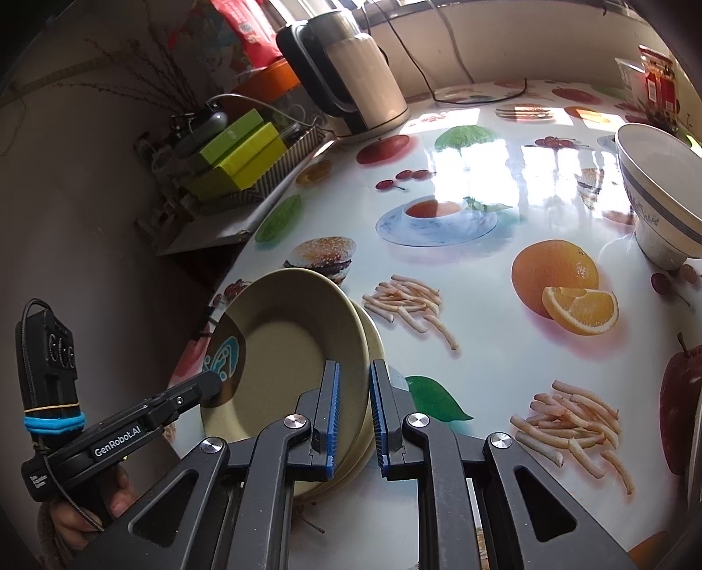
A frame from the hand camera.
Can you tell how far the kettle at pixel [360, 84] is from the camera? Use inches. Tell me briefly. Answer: Depth: 12.5 inches.
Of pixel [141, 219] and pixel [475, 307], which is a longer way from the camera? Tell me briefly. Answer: Probably pixel [141, 219].
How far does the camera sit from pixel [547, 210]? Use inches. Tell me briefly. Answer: 6.5 inches, roughly.
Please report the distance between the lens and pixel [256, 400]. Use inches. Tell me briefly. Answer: 6.3 inches.
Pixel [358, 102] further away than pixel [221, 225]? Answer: no
